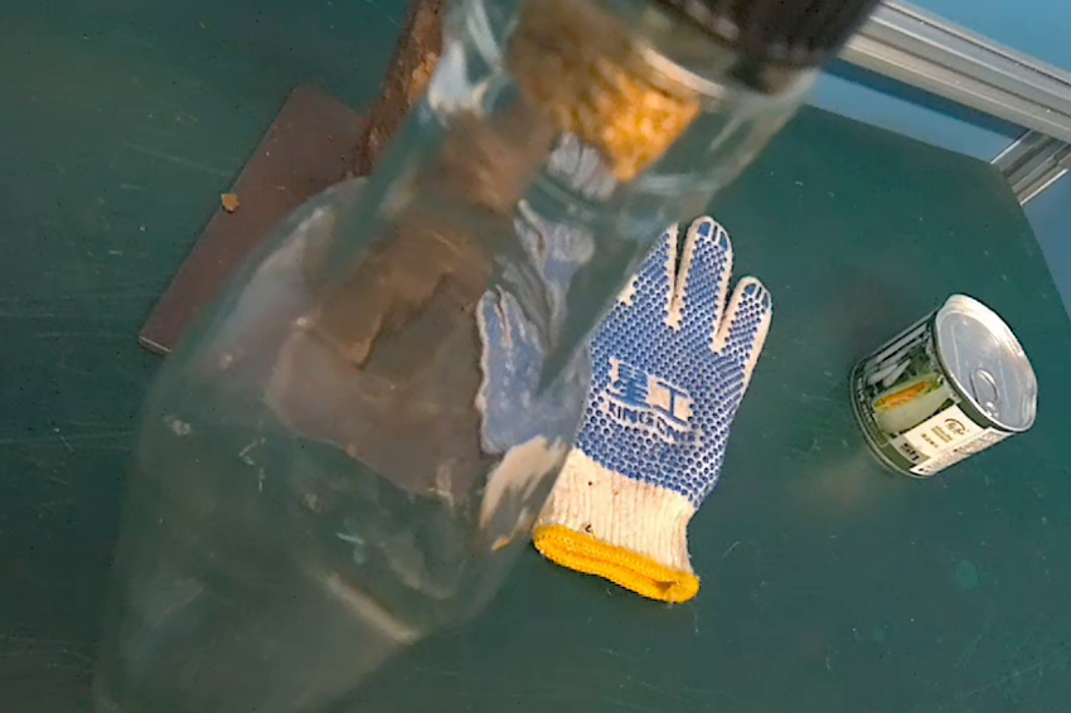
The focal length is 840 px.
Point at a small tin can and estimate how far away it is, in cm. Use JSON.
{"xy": [941, 387], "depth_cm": 41.8}
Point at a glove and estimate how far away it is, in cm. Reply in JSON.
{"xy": [681, 335], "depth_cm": 40.1}
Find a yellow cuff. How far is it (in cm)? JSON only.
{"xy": [563, 544], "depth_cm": 32.7}
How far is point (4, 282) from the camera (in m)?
0.273
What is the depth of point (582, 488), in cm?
33.7
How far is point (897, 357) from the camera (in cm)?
43.8
